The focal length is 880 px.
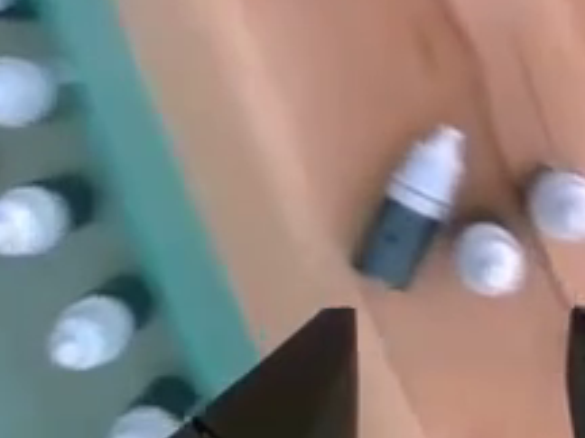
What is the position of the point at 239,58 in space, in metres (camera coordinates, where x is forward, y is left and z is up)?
(0.259, 0.014, 0.047)

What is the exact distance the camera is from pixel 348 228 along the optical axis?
0.863 ft

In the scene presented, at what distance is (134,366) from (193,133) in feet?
0.244

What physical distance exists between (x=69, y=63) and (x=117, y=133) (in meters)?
0.025

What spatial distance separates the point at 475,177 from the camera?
0.837 ft

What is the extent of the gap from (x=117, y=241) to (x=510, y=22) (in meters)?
0.133

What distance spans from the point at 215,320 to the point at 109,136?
63mm

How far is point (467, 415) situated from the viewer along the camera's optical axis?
26.7cm

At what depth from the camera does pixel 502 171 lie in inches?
10.00

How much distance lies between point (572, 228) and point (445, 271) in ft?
0.173

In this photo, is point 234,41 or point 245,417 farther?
point 234,41

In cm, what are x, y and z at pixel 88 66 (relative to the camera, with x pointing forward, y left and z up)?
(26.5, 5.9, 4.5)

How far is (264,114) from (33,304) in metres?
0.092

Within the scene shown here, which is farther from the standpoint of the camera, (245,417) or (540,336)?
(540,336)

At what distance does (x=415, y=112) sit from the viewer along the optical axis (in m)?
0.255

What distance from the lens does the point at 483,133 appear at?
25.3 centimetres

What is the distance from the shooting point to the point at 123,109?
10.48 inches

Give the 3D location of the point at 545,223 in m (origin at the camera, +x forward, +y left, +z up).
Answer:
(0.221, -0.066, -0.001)

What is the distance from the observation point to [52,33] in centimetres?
26.5

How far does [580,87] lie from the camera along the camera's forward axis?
9.72 inches
